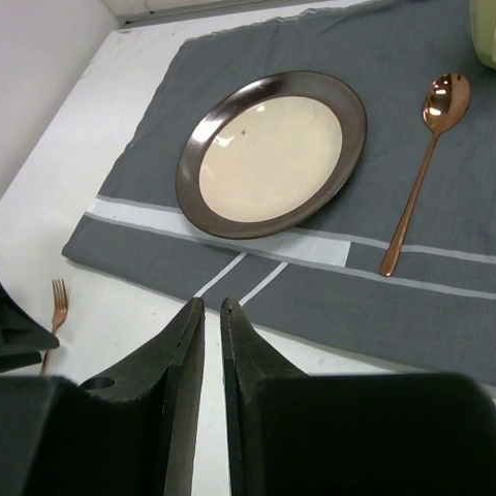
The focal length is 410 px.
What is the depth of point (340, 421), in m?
0.03
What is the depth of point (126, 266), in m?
0.50
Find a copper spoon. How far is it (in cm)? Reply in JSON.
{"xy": [448, 95], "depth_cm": 37.8}
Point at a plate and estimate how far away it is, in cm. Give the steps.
Pixel: (277, 149)
Edge pixels: (185, 215), (356, 95)
Apparent size = sqrt((356 - 185)^2 + (215 - 95)^2) = 209 px
True size: about 22.1 cm
Distance = focal length * true size / apparent size = 410 * 22.1 / 209 = 43.4 cm
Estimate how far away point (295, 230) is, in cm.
41.2
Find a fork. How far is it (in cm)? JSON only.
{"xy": [61, 302], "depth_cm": 53.4}
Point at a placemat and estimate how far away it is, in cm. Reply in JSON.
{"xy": [467, 304], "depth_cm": 30.8}
